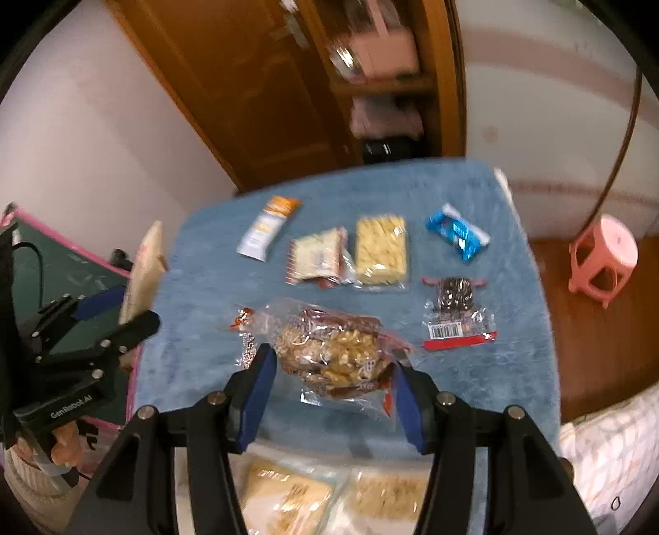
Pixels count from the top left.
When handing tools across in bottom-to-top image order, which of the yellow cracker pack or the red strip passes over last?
the yellow cracker pack

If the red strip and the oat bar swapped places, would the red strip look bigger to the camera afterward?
no

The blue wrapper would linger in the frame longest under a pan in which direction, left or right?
right

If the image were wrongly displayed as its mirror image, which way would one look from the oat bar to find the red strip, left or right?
left

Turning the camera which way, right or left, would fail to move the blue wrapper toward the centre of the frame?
left

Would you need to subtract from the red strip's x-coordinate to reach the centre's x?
yes

